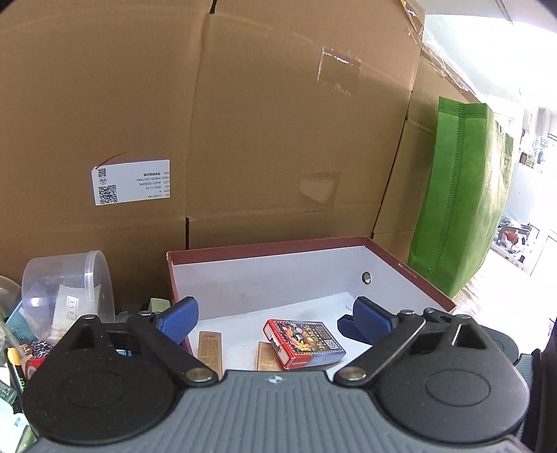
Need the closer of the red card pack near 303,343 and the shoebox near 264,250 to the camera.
It's the red card pack.
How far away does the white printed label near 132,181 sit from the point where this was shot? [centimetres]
Approximately 21.7 cm.
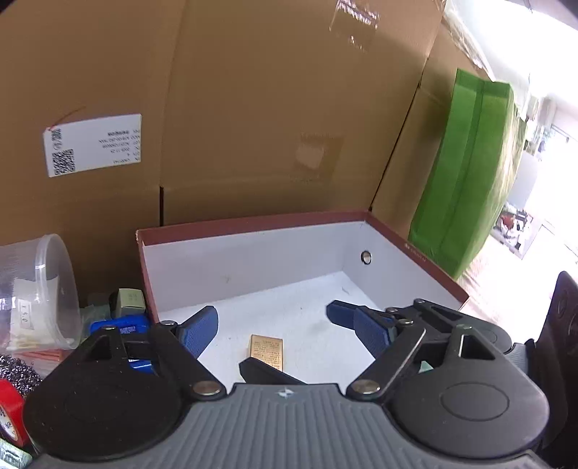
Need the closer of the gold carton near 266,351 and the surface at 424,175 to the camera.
It's the gold carton near 266,351.
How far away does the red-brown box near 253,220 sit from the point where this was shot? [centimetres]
Approximately 25.9 cm.
